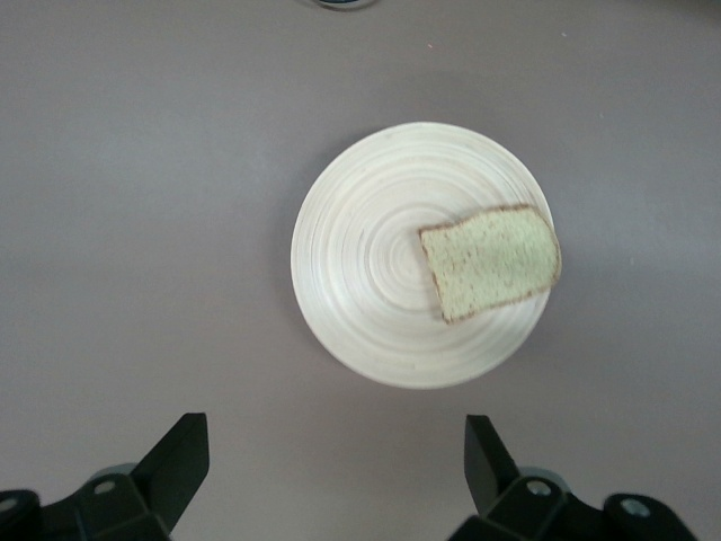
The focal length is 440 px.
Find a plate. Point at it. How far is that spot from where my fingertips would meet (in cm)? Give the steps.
Where the fingertips would meet: at (336, 440), depth ≈ 16.4 cm
Plate: at (373, 260), depth ≈ 52.6 cm
Ahead = object depth − fingertip depth = 52.6 − 16.4 = 36.2 cm
Right of the fingertips ≈ 2.2 cm
Down from the fingertips ≈ -8.0 cm
Total distance = √(ahead² + right² + down²) = √(36.2² + 2.2² + (-8.0)²) = 37.1 cm
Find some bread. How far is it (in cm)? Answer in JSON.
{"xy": [492, 263], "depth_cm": 49.6}
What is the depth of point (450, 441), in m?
0.57
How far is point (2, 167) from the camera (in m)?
0.50
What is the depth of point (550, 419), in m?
0.57
